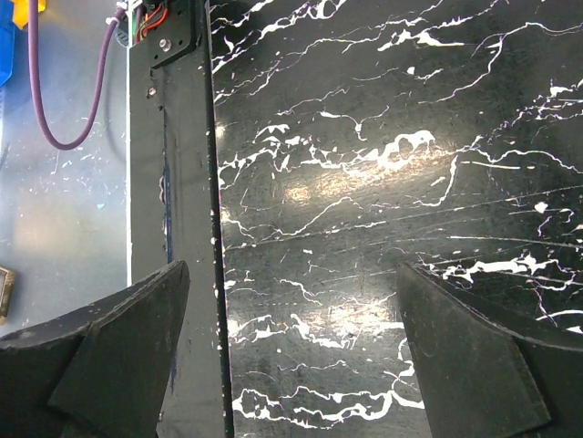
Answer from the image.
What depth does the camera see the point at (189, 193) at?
37.0cm
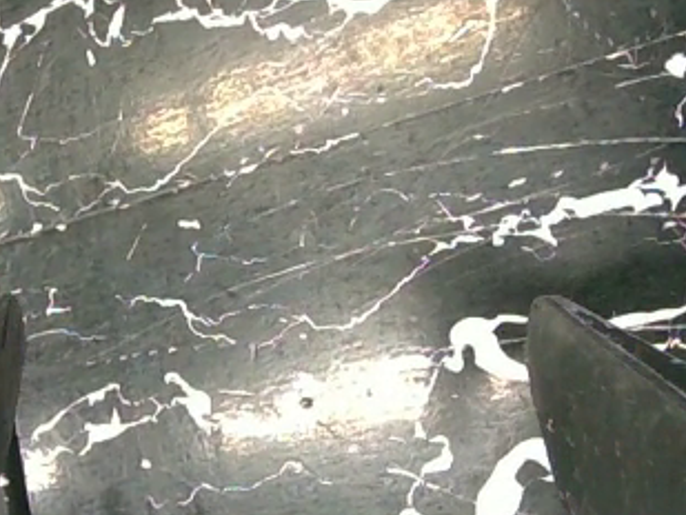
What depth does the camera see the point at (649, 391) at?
10.3cm
